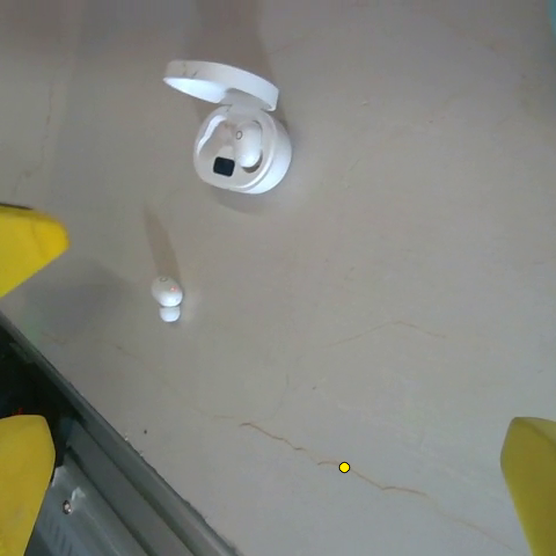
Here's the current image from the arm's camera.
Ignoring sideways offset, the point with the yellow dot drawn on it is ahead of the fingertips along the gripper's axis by 2.7 inches.
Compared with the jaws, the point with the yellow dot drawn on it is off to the right.
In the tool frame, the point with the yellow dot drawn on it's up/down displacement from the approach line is 3.5 inches down.
